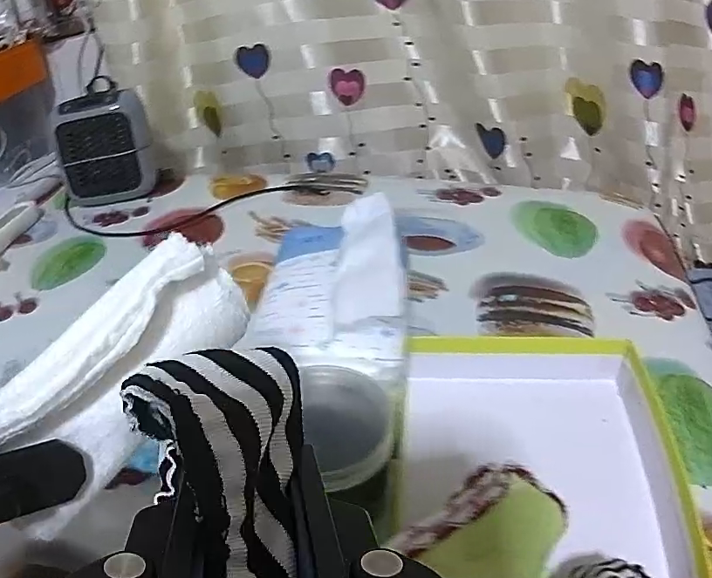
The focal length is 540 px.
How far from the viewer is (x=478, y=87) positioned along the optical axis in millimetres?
636

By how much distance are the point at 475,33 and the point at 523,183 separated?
201 mm

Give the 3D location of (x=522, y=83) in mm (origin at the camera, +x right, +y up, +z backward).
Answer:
(219, 257, -623)

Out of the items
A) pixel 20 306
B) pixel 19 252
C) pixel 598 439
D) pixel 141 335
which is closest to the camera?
pixel 141 335

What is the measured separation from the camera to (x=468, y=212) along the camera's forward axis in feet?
1.714

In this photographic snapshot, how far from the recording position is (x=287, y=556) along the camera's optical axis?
95 mm

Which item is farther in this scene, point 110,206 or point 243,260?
point 110,206

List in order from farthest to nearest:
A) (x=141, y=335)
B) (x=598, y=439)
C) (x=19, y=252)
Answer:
(x=19, y=252), (x=598, y=439), (x=141, y=335)

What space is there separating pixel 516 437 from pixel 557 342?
0.064m

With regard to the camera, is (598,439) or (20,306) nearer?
(598,439)

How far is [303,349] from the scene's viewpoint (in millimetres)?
270

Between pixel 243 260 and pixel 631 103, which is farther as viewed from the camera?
pixel 631 103

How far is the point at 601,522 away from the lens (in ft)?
0.804

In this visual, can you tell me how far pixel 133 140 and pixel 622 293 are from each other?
0.514 meters

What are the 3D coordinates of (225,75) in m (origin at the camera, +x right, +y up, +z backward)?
(-0.159, 0.281, -0.647)

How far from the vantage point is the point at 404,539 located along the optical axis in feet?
0.575

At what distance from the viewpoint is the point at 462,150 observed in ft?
2.281

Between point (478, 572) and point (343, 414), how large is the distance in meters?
0.097

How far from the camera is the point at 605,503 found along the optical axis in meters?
0.254

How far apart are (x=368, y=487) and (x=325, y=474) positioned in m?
0.028

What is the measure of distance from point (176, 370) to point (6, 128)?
83.6 cm

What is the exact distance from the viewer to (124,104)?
20.82 inches

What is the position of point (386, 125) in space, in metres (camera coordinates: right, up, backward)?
(0.046, 0.215, -0.686)
